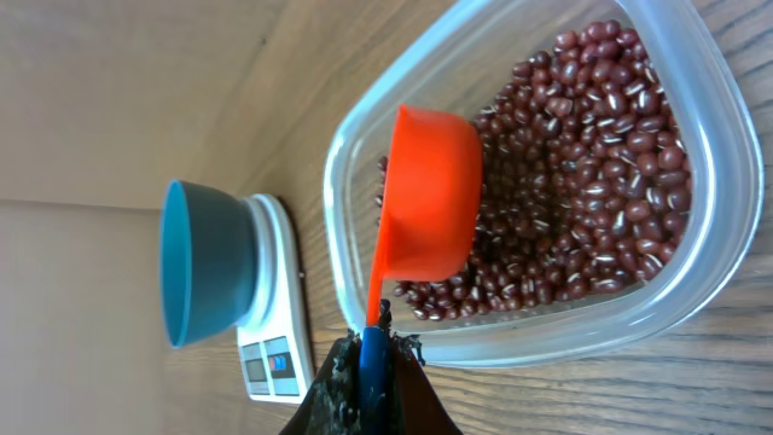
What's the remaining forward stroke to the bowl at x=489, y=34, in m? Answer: 0.080
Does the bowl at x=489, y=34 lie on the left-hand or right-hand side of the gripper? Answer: right
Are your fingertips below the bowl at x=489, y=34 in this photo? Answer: yes
